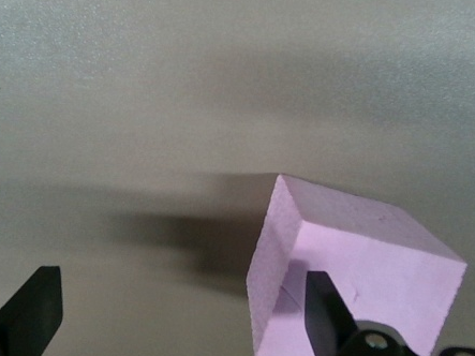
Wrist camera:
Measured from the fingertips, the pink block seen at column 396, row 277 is 8 centimeters away.
